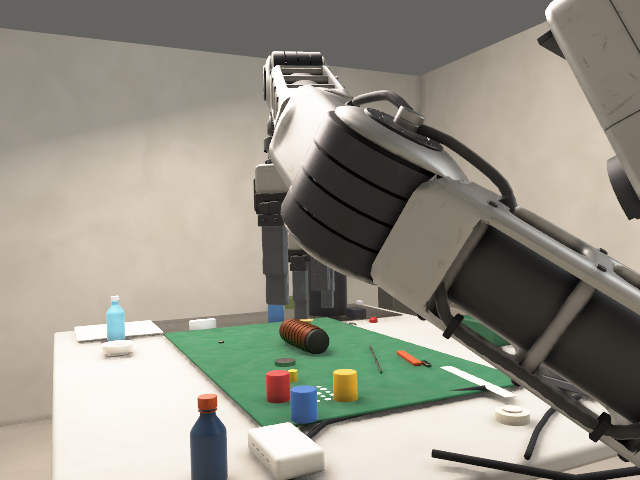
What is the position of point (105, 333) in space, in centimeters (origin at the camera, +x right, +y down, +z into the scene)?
(-85.7, 37.3, 223.7)

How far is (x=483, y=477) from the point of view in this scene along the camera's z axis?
0.934m

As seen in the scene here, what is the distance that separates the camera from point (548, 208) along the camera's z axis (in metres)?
3.489

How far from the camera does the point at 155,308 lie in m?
3.766

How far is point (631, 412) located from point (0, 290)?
3.749 metres

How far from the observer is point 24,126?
3.423 metres

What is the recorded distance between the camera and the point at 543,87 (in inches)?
137.63

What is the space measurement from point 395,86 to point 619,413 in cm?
451.7

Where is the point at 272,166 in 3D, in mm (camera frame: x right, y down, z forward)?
(-45, -69, 528)

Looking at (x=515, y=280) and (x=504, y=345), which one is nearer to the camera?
(x=515, y=280)

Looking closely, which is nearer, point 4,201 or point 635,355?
point 635,355

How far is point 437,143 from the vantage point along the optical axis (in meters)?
0.312

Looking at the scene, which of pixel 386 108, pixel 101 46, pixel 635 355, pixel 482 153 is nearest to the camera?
pixel 635 355

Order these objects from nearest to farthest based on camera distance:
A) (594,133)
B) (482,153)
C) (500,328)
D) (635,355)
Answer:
1. (635,355)
2. (500,328)
3. (594,133)
4. (482,153)

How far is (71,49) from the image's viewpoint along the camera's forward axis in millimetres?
3531

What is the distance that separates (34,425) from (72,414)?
8.232 feet

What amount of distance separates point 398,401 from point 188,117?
9.975 ft

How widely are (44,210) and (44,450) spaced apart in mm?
1413

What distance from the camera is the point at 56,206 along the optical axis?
3.503m

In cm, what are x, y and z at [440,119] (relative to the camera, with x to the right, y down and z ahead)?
(95.3, -95.3, 443.2)

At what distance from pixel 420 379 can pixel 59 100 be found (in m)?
3.050

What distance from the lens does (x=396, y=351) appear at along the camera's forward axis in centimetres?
178.7

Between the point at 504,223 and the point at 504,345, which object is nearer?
the point at 504,223
